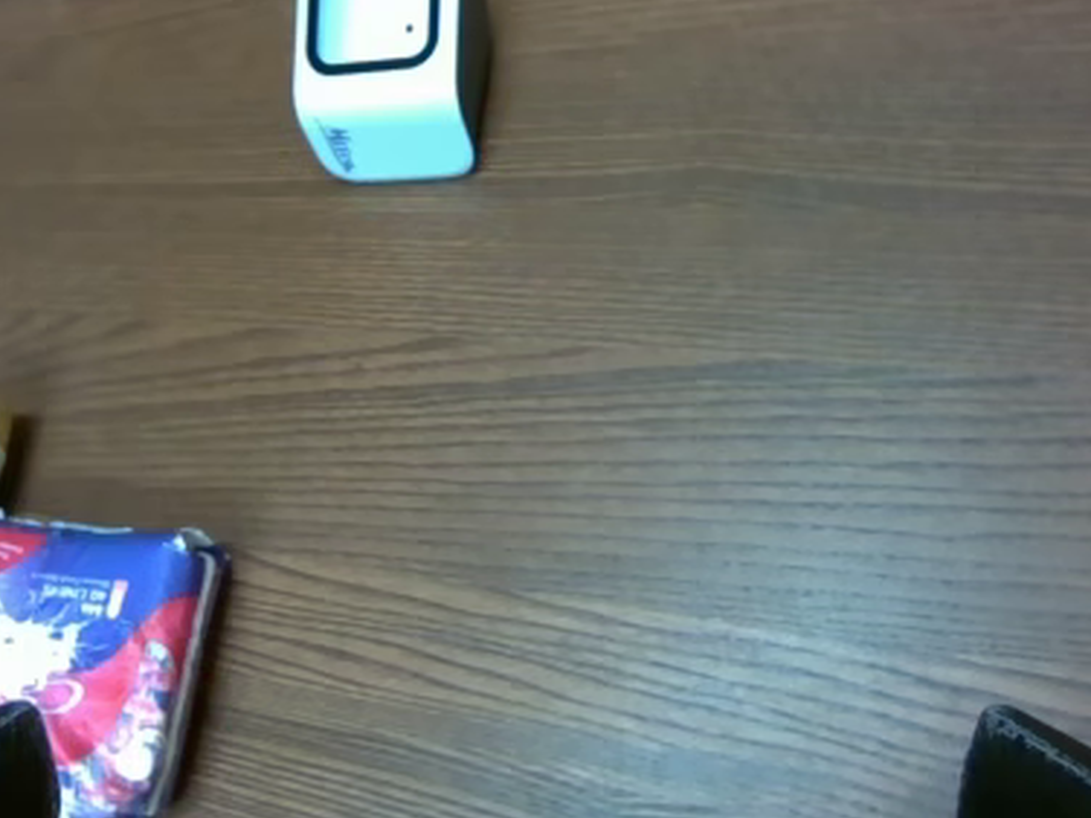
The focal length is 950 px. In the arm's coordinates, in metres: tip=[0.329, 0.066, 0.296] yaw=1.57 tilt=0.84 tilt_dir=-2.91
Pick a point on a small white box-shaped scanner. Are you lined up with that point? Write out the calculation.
Small white box-shaped scanner: at (390, 65)
Where the gripper would land, going straight down: (696, 781)
Offset right in the picture ~ -0.124 m
Offset up in the picture ~ 0.329 m
Picture right, in the arm's axes = (cos(yaw), sin(yaw)) = (cos(1.57), sin(1.57)) = (0.001, 1.000)
Picture up, in the arm's axes = (-sin(yaw), cos(yaw)) = (-1.000, 0.001)
Move = offset right * picture right + offset up * picture up = -0.124 * (0.001, 1.000) + 0.329 * (-1.000, 0.001) = (-0.329, -0.124) m
Target = tip + move = (0.329, 0.066) + (-0.329, -0.124) = (0.000, -0.058) m
Length of the move = sqrt((-0.329)**2 + (-0.124)**2) = 0.352 m
Lined up (within 0.02 m)? 0.352 >= 0.02, so no
